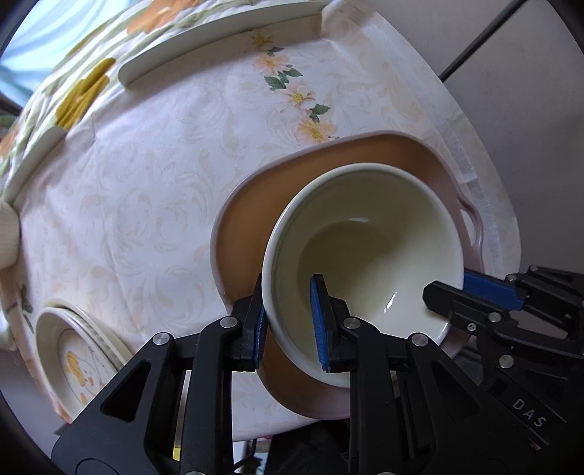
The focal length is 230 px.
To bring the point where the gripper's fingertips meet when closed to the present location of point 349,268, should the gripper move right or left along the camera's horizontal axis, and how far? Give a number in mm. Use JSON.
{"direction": "right", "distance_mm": 35}

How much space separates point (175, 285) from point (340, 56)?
25.7 centimetres

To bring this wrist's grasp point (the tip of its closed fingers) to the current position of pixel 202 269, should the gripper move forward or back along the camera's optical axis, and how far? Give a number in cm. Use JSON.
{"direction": "forward", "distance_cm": 2.3}

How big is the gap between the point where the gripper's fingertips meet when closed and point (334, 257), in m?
0.030

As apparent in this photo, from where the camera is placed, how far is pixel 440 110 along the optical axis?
138 mm

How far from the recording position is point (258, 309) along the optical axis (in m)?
0.085

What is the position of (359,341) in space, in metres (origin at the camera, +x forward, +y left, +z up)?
(0.067, -0.022, -0.039)

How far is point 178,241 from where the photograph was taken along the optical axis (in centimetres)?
15.3

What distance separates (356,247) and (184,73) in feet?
0.749

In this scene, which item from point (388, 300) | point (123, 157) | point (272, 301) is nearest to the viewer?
point (272, 301)

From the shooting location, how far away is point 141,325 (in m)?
0.139

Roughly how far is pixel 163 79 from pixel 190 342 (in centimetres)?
23.9

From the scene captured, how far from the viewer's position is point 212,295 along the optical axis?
152 millimetres

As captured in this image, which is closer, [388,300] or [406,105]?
[388,300]

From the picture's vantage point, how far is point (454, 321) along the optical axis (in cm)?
9.0

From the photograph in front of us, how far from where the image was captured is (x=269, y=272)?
3.60 inches

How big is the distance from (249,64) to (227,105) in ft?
0.186

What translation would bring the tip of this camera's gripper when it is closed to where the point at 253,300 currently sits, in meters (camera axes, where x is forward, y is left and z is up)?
(-0.040, 0.017, 0.003)

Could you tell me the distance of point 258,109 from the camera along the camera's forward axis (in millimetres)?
173

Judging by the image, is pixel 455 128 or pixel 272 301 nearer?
pixel 272 301

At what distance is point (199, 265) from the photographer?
0.153 metres

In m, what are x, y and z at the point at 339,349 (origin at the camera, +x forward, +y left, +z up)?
(0.068, -0.016, -0.043)

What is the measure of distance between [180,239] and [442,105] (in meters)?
0.235

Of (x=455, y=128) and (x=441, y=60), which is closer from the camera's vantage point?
(x=455, y=128)

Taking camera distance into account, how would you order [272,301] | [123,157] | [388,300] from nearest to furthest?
[272,301]
[388,300]
[123,157]

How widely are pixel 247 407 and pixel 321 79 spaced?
0.294m

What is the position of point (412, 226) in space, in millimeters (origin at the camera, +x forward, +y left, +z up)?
(117, -68, 0)
